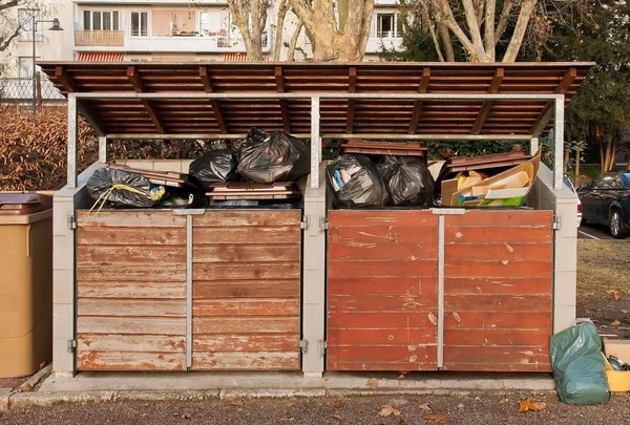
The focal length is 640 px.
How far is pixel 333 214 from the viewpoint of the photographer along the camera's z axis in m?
4.84

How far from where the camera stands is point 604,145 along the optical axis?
101ft

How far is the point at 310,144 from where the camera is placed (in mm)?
5621

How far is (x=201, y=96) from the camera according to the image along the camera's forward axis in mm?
5141

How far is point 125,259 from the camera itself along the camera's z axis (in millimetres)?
4895

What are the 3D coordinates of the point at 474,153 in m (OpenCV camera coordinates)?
(1.82, -0.67, 7.29)

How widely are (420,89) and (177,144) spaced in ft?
11.8

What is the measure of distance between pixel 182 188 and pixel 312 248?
122 cm

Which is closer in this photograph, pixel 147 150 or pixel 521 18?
pixel 147 150

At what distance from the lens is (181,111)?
5762mm

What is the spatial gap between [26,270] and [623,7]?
26431mm

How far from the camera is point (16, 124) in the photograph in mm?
7695

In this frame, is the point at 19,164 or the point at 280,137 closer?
the point at 280,137

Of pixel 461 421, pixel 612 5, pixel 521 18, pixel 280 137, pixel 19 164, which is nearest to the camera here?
pixel 461 421

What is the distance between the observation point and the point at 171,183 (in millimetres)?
5031

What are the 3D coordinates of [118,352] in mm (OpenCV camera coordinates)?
(-1526, 1083, 4926)

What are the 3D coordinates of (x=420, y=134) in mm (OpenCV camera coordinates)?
(980, -722, 5902)

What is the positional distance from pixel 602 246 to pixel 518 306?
338 inches

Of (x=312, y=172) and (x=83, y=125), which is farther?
(x=83, y=125)

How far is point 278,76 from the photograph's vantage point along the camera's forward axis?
195 inches

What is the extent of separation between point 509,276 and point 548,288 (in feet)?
1.03

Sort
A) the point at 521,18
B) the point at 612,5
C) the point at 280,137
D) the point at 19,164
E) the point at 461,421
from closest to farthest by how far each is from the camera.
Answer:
the point at 461,421
the point at 280,137
the point at 19,164
the point at 521,18
the point at 612,5

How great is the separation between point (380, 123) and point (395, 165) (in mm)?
780
